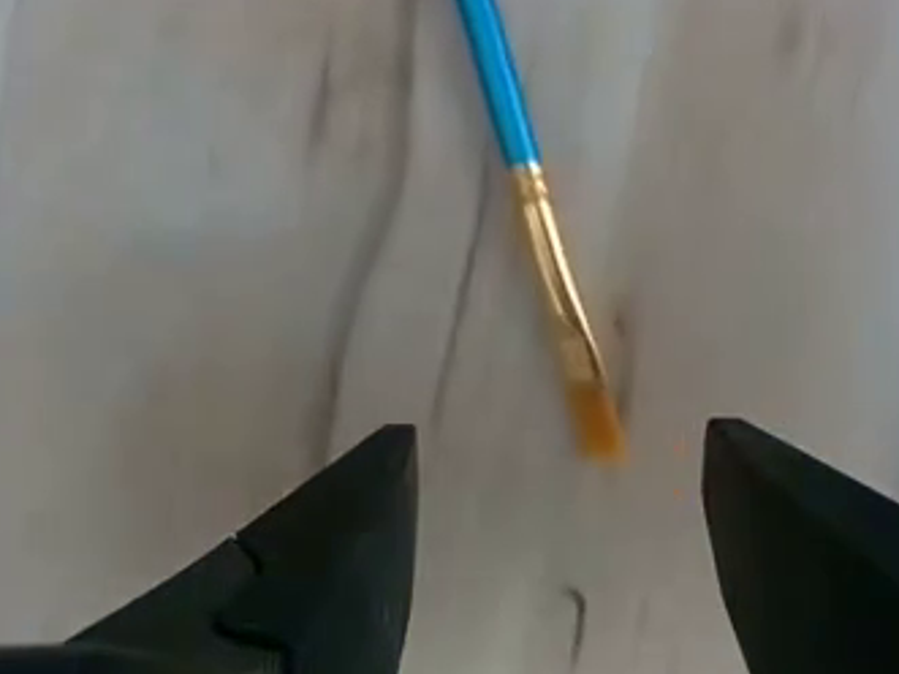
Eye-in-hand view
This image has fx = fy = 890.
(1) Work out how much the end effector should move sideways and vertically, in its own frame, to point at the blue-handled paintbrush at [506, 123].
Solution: The sideways and vertical offset from the gripper's axis to the blue-handled paintbrush at [506, 123] is 0.9 centimeters to the left and 3.8 centimeters up.
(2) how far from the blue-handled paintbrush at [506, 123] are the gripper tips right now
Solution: The fingertips are 4.9 centimeters from the blue-handled paintbrush at [506, 123].
